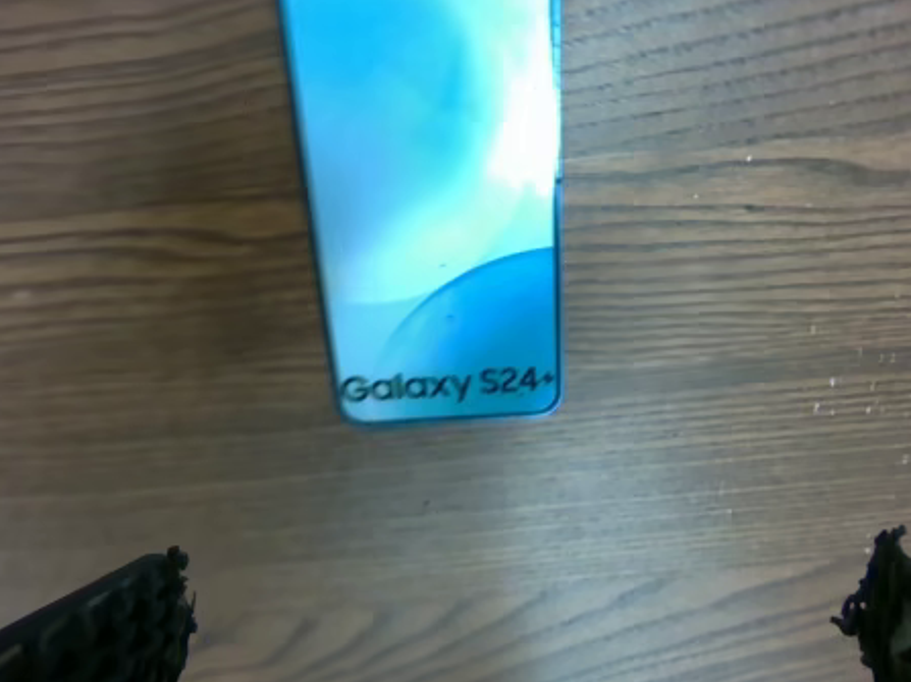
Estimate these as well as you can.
distance, fingertips to the phone at [424, 66]:
14.5 cm.
